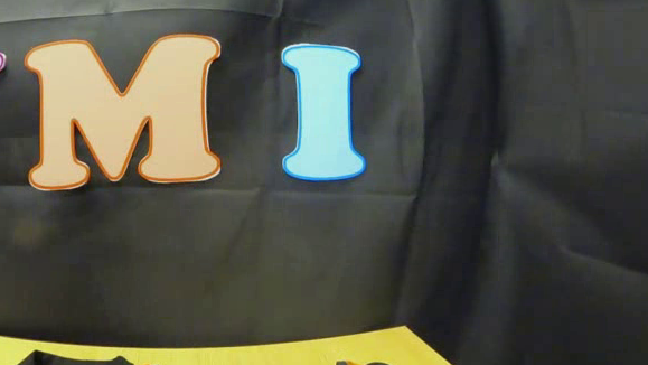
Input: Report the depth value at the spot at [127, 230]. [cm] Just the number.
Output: 55.2
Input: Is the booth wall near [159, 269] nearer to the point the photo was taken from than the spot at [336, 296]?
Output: Yep.
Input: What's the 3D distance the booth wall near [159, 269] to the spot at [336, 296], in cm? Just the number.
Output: 33.8
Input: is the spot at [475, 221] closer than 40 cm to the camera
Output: Nope.
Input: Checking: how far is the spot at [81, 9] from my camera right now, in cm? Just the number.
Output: 51.3
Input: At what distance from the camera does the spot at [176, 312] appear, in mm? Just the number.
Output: 579
